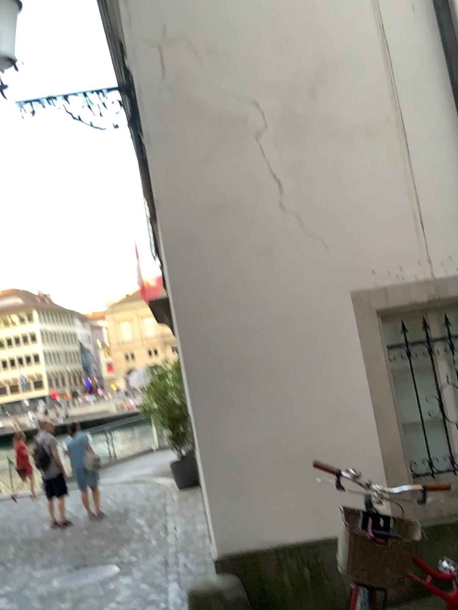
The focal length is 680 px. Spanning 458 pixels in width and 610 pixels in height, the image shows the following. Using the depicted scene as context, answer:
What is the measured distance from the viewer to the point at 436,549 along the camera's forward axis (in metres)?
4.37

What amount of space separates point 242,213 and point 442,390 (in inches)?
73.9

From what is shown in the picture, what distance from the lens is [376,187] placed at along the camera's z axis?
15.4 feet

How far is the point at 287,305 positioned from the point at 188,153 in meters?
1.27

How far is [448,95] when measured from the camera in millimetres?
4686

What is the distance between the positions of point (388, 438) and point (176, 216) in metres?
2.10

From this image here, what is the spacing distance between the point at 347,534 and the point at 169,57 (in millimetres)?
3474

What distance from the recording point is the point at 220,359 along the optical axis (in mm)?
4598

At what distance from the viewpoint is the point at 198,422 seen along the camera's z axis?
15.0 feet

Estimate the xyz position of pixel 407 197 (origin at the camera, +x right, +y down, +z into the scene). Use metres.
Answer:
(1.22, -0.74, 4.68)

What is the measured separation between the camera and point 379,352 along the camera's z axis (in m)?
4.64

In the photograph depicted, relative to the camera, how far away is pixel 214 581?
4.43m

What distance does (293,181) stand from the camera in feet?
15.5

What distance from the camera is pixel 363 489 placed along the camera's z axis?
10.1 ft

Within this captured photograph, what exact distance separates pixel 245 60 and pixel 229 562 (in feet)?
11.3

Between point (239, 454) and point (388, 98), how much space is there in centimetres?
266

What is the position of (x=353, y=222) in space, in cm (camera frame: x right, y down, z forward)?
(85, -56, 467)

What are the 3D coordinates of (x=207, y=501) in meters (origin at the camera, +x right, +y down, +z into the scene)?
(-0.14, 1.33, 4.55)
